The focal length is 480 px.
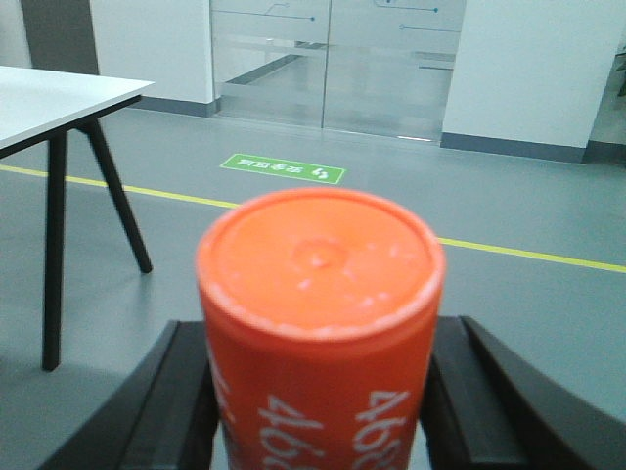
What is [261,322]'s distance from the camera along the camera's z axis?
73 mm

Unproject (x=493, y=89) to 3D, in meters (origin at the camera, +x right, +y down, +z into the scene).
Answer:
(1.170, -0.844, 3.172)

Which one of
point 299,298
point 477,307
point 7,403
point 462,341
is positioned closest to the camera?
point 299,298

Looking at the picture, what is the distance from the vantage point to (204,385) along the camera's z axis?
0.090 m

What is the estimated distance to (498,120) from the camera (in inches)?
127.26

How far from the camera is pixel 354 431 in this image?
8.0 cm

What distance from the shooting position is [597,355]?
5.388ft

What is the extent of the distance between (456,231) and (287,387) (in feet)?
7.960

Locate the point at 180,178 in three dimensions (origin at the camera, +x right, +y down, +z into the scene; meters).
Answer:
(-0.785, -0.240, 2.863)

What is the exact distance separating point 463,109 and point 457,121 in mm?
91

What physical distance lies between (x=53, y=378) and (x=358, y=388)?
5.361 feet

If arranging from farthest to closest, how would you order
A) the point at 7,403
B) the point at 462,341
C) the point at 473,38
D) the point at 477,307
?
the point at 473,38 → the point at 477,307 → the point at 7,403 → the point at 462,341

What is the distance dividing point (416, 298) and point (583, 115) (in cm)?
349.4

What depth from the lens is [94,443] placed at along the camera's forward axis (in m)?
0.072

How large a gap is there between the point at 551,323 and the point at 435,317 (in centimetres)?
195.8

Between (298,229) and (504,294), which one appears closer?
(298,229)

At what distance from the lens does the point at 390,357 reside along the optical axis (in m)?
0.075

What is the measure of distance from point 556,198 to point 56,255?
2.573m

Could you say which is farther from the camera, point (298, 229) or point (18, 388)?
point (18, 388)

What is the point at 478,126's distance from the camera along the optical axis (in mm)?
3289

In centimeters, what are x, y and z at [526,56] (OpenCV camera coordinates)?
(132.4, -101.4, 303.6)

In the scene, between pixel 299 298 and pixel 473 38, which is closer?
pixel 299 298

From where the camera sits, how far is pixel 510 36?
299.8 cm
